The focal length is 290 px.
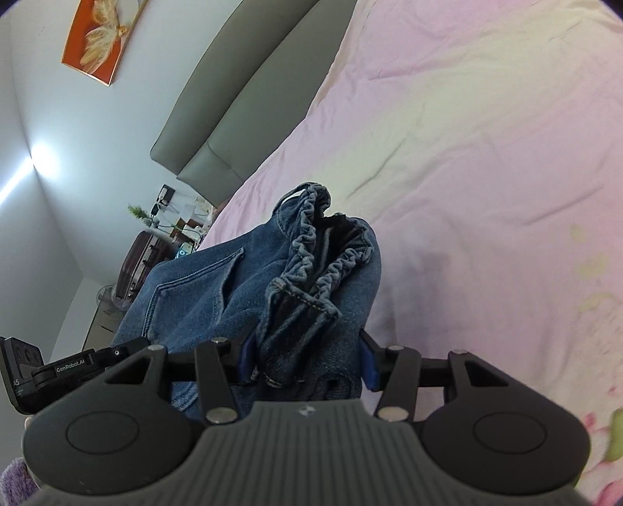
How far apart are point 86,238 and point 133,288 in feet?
2.909

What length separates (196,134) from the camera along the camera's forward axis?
1140 mm

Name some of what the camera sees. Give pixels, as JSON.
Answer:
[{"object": "gathered waistband", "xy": [312, 249]}, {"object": "pants", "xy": [203, 296]}]

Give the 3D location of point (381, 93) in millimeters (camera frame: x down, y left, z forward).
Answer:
(-338, -140, 503)

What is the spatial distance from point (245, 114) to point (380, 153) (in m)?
0.761

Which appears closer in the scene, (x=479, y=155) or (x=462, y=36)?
(x=479, y=155)

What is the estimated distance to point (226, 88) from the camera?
94.5 centimetres

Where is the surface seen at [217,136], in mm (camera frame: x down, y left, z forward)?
(-530, 395, 1109)

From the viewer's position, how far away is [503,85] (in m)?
0.285

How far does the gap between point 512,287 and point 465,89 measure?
0.322 meters

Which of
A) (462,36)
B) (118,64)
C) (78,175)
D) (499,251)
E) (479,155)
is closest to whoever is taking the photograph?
(499,251)

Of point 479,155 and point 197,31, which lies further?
point 197,31

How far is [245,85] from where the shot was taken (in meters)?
0.920

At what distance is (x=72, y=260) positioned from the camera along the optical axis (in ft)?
7.876

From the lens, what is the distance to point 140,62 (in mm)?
959

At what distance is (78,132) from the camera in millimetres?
1246

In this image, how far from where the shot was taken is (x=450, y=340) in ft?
0.758

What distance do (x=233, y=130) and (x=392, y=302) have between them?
102.7 centimetres
